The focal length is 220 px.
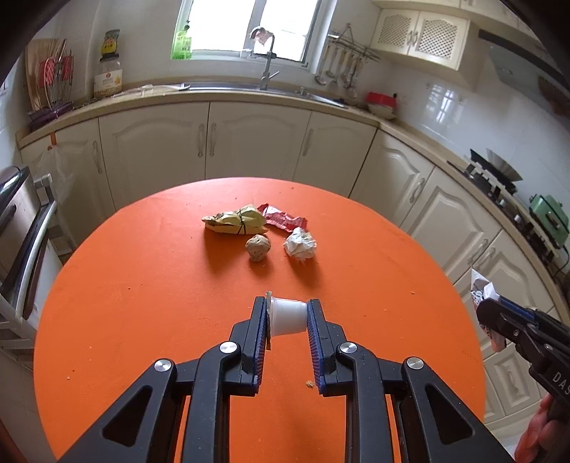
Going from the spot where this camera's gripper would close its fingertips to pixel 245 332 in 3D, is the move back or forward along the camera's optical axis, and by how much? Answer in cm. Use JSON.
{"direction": "back", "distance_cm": 4.1}

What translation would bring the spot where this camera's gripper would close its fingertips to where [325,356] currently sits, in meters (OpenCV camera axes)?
(0.014, 0.004, -0.056)

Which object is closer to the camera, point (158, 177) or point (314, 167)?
point (158, 177)

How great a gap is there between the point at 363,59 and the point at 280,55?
1.648ft

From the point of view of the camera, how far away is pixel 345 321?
0.228 meters

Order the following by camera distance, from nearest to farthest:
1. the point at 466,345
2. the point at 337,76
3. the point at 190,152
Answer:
the point at 466,345 < the point at 190,152 < the point at 337,76

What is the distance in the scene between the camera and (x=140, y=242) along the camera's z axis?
23.6 cm

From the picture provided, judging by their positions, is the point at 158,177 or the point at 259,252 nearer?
the point at 259,252

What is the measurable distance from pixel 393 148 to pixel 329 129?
0.325 metres

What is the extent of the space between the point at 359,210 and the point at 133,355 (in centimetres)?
39.8

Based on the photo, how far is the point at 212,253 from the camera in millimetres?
253

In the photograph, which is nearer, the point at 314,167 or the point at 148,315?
the point at 148,315

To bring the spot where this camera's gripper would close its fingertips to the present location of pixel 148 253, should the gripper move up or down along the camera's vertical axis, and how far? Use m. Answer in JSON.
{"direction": "up", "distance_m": 0.028}

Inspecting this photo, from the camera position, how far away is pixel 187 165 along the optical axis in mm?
616

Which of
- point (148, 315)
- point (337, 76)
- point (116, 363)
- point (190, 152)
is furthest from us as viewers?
point (337, 76)

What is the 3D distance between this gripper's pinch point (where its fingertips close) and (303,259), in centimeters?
14.7

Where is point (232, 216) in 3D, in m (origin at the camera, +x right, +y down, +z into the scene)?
(-0.063, -0.036, 0.268)

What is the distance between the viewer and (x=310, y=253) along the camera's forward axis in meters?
0.264

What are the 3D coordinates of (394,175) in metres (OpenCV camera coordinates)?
(0.472, -0.310, 0.884)

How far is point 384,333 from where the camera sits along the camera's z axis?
8.89 inches

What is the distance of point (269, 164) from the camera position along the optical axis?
29.47 inches

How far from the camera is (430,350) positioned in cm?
21.7

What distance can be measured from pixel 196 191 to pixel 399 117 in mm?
1489

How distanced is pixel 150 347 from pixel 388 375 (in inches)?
7.28

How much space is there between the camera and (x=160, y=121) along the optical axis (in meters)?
0.477

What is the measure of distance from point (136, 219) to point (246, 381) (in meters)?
0.281

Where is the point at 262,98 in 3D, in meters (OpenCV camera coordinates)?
(-0.066, -0.430, 0.564)
